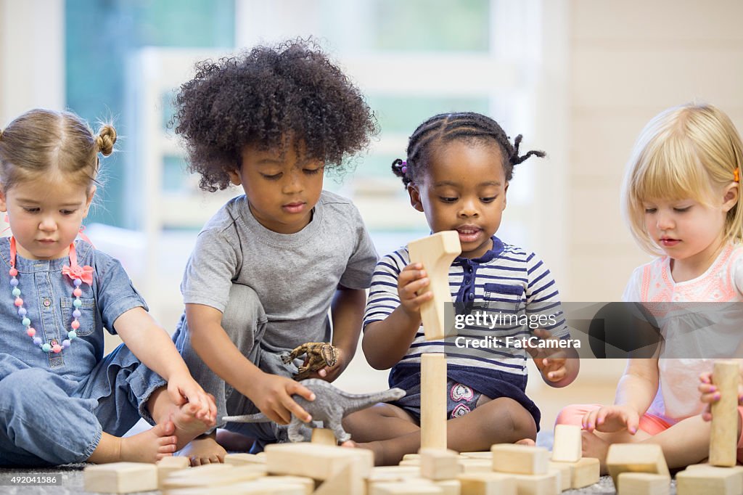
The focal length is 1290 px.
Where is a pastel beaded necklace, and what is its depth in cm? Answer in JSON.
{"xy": [76, 304], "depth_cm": 204.5}
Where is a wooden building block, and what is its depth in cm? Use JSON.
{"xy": [315, 460], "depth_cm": 160.9}
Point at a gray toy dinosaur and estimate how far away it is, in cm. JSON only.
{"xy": [325, 408], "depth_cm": 179.1}
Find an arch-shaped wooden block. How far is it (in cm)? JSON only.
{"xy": [437, 275], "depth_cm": 179.7}
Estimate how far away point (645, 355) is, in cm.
201.6
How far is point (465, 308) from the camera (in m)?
2.028
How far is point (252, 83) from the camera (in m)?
2.033
